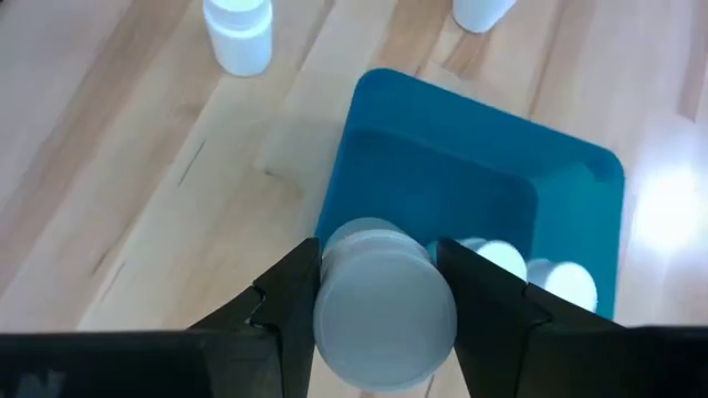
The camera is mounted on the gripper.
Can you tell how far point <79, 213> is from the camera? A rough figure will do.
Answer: Approximately 22 centimetres.
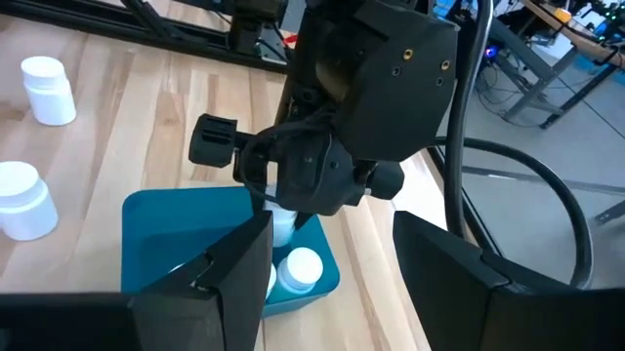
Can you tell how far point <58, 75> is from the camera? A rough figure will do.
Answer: Approximately 34 centimetres.
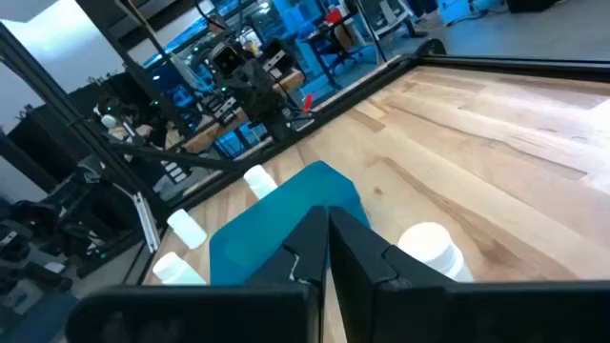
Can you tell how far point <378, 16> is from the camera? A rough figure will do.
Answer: Approximately 330 centimetres.
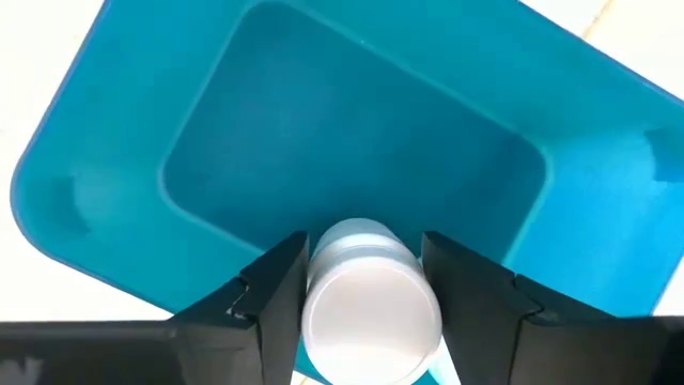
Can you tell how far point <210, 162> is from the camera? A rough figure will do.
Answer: Approximately 16 centimetres.
